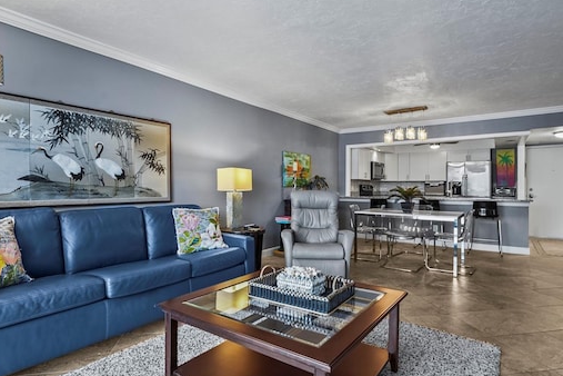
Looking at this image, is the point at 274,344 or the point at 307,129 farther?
the point at 307,129

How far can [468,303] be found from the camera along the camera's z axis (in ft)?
10.8

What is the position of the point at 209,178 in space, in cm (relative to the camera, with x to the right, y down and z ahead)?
(-95, -13, 434)

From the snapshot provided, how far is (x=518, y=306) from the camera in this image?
3.20 meters

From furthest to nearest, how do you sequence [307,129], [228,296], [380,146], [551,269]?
[380,146] > [307,129] > [551,269] > [228,296]

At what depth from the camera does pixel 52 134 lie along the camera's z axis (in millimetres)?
2871

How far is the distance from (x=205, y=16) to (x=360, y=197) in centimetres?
532

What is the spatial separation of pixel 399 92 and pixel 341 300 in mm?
3670

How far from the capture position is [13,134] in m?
2.64

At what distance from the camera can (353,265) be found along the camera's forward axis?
4.87m

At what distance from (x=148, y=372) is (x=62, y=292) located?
0.75 meters

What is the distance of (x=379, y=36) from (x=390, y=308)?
7.64 feet

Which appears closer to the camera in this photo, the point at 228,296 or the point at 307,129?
the point at 228,296

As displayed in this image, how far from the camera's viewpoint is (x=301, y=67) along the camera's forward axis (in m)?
3.75

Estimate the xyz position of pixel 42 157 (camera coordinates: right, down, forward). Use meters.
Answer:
(-2.04, -0.26, 2.81)

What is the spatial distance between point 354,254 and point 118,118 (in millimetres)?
3828

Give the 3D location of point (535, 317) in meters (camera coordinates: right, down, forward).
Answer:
(2.24, 1.14, 2.92)

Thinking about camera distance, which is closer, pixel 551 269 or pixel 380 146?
pixel 551 269

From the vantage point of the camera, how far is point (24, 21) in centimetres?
265

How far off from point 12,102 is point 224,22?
1.82 metres

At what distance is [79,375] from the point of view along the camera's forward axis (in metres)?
1.98

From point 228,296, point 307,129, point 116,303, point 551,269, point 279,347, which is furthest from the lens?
point 307,129

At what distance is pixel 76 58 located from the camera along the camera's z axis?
3022 millimetres
